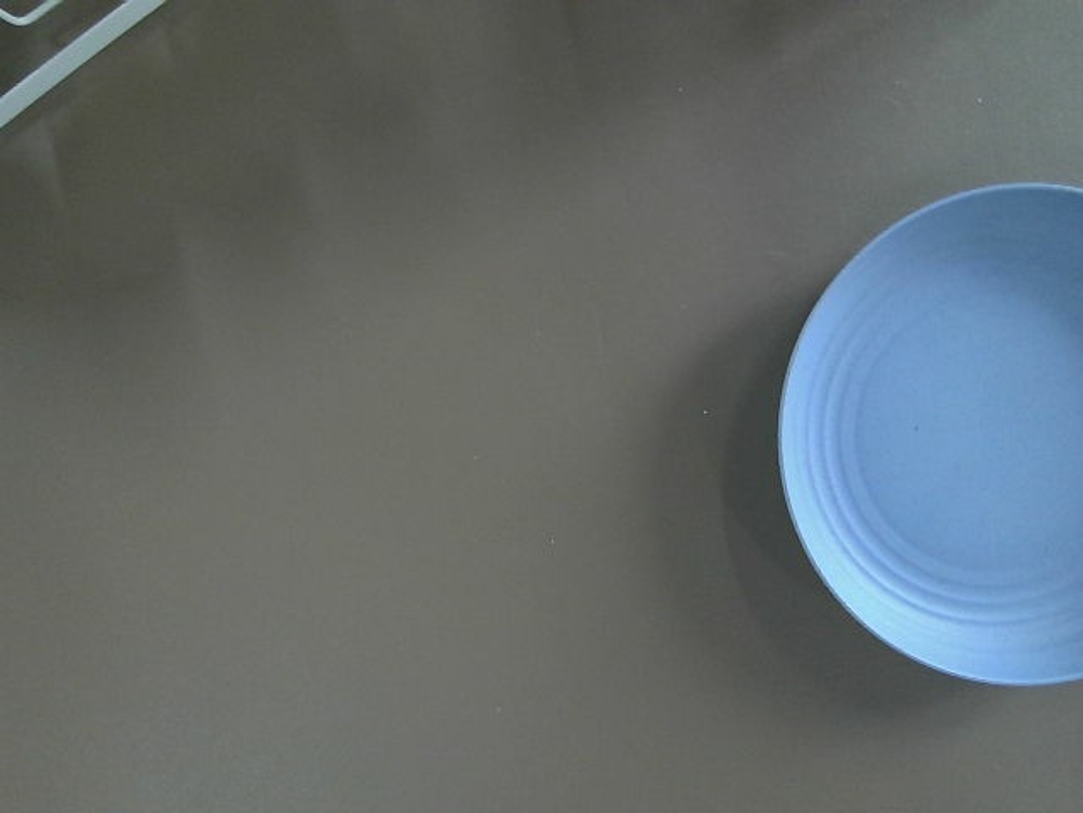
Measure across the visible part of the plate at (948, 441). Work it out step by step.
Real span ≈ 21.0 cm
Edges: (930, 204), (930, 666)
Span in pixels = 666 - 204 = 462 px
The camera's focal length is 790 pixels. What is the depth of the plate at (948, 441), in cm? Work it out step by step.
Distance from the camera = focal length · real span / span in pixels = 790 · 21.0 / 462 = 35.9 cm
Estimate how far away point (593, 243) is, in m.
0.376
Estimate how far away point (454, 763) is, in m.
0.378
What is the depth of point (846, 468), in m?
0.375
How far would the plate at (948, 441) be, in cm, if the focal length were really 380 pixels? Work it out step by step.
Distance from the camera = focal length · real span / span in pixels = 380 · 21.0 / 462 = 17.3 cm
